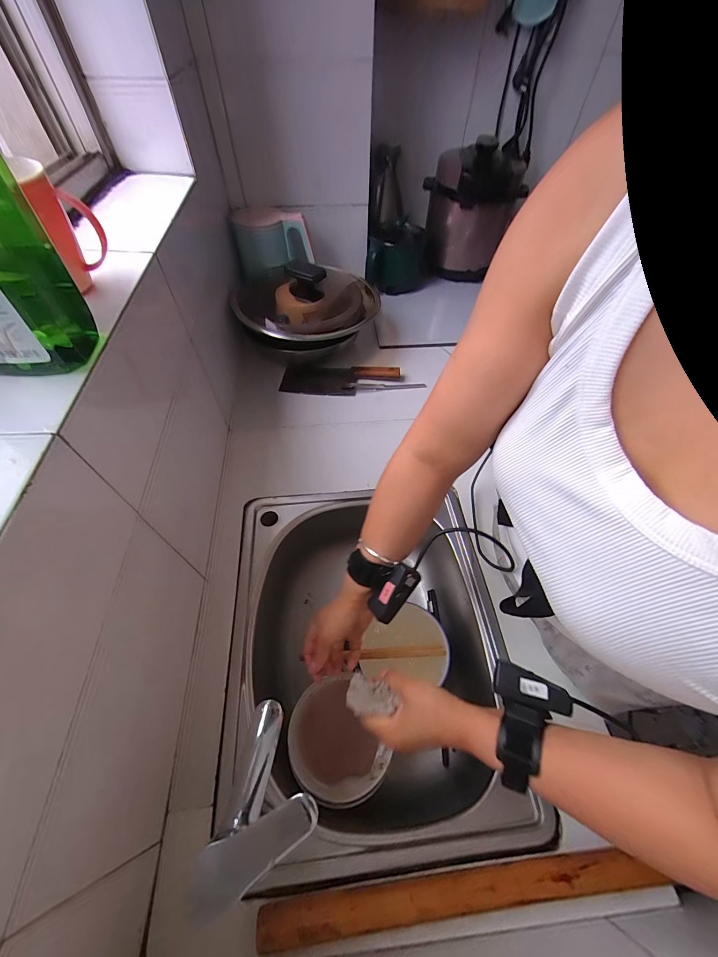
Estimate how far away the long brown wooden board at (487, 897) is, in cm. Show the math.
Edges: (255, 930), (638, 861)
Physical size ≈ 40.0 cm
Apparent size = √((638 − 255)² + (930 − 861)²) = 389 px
Focal length ≈ 340 px
Depth = focal length × physical size / apparent size = 340 × 40.0 / 389 = 35.0 cm
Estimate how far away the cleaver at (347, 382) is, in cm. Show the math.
Edges: (281, 380), (400, 382)
Physical size ≈ 28.5 cm
Apparent size = √((400 − 281)² + (382 − 380)²) = 119 px
Depth = focal length × physical size / apparent size = 340 × 28.5 / 119 = 81.4 cm
